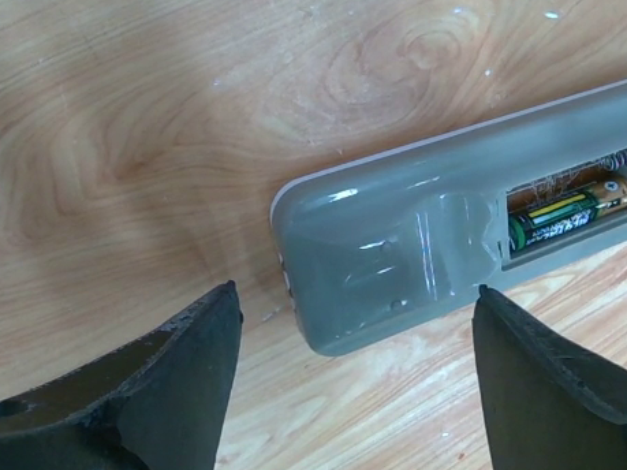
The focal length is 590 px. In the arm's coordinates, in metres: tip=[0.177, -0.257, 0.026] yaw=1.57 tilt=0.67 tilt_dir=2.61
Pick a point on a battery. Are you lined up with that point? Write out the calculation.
Battery: at (541, 222)
Spot straight below the gripper: (356, 300)
Gap right in the picture ≈ 0.056 m
Gap up in the picture ≈ 0.015 m
Picture right, in the arm's axes = (cos(yaw), sin(yaw)) = (cos(1.57), sin(1.57)) = (0.001, 1.000)
Picture up, in the arm's axes = (-sin(yaw), cos(yaw)) = (-1.000, 0.001)
Move = gap right * picture right + gap up * picture up = 0.056 * (0.001, 1.000) + 0.015 * (-1.000, 0.001) = (-0.015, 0.056) m
New position = tip + move = (0.177, -0.257) + (-0.015, 0.056) = (0.162, -0.201) m
Distance to move = sqrt((-0.015)^2 + 0.056^2) = 0.058 m
Lined up (within 0.02 m)? 0.058 >= 0.02, so no
